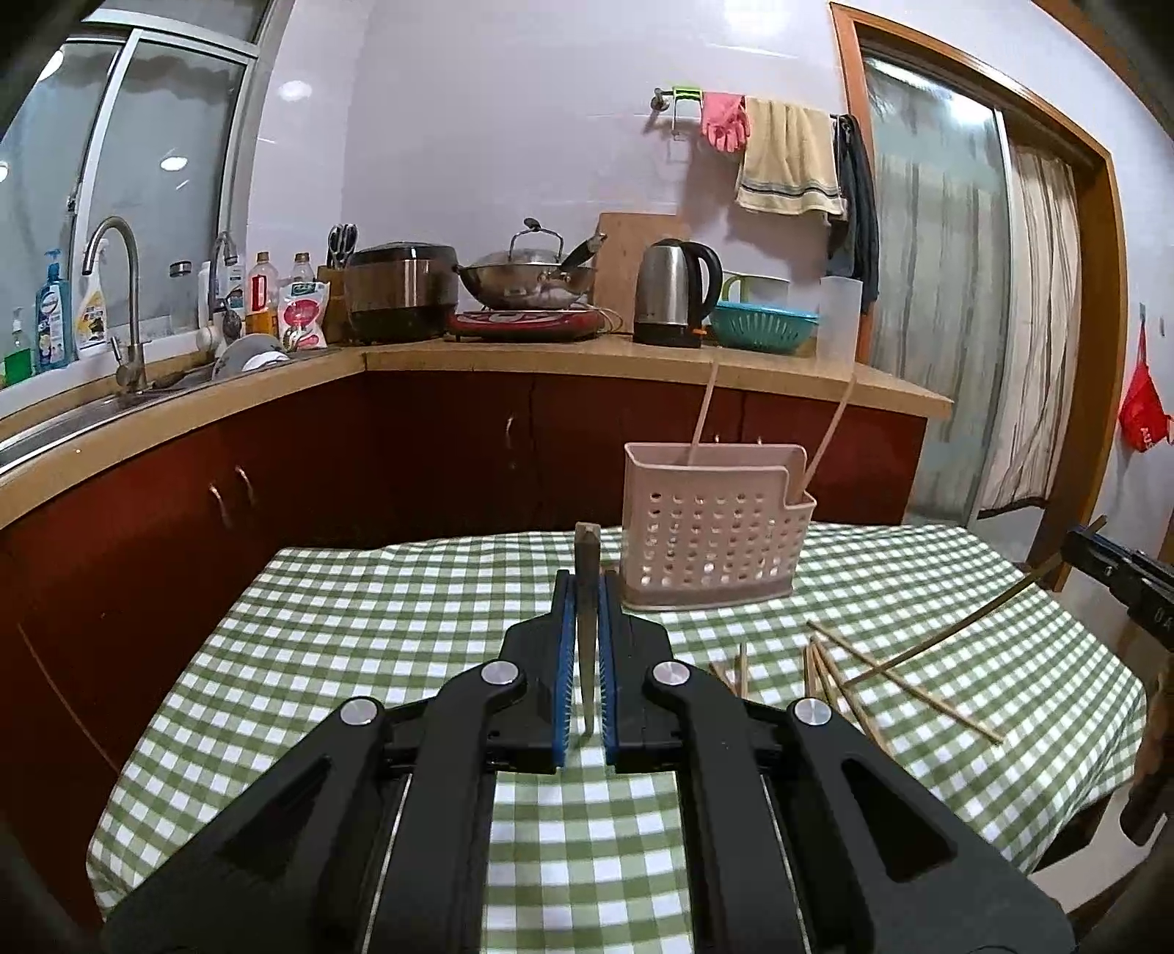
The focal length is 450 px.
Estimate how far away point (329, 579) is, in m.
0.423
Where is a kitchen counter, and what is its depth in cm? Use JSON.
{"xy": [588, 360], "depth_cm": 73.0}
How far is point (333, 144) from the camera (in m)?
1.102
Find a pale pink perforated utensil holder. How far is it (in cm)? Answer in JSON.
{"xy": [709, 533], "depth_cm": 38.4}
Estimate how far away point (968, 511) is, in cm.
134.0
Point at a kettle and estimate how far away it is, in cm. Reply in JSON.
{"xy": [676, 294], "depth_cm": 86.5}
